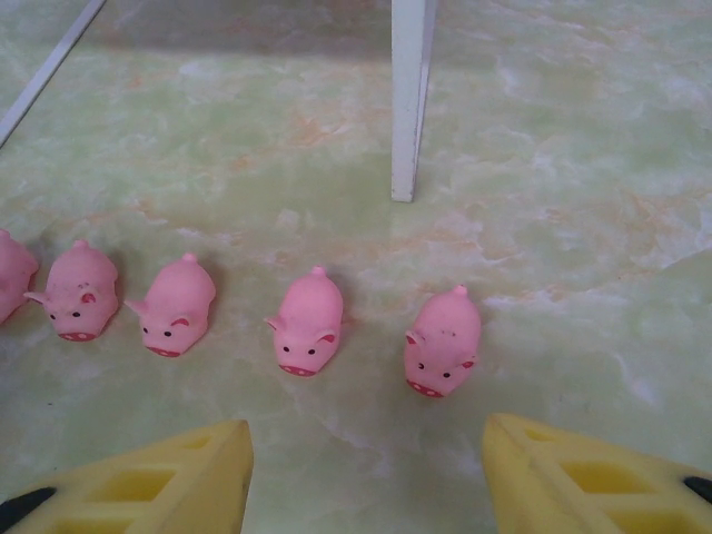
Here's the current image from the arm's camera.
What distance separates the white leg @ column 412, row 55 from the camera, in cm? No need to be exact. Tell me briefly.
The depth is 17 centimeters.
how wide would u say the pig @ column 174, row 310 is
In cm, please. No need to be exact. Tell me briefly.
My estimate is 4 centimeters.
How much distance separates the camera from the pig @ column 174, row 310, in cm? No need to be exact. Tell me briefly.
It's 20 centimeters away.
